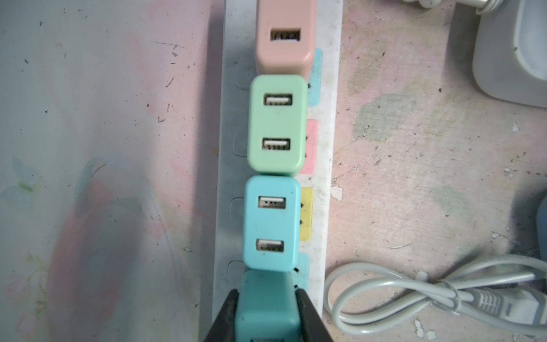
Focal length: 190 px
Q1. Depth to the spot at (229, 321), please.
[A] 139 mm [B] 266 mm [C] 73 mm
A1. C

Q2. Say how far the spot at (78, 160) is from the darker teal plug at pixel (265, 313).
[A] 208 mm [B] 338 mm
A2. A

Q3. Which is farther from the spot the photo was taken from, the darker teal plug at pixel (265, 313) or the spot at (106, 281)?
[A] the spot at (106, 281) [B] the darker teal plug at pixel (265, 313)
A3. A

Q4. What's the z-distance of the spot at (42, 179) from the camera?
[A] 42 mm [B] 86 mm [C] 177 mm
A4. C

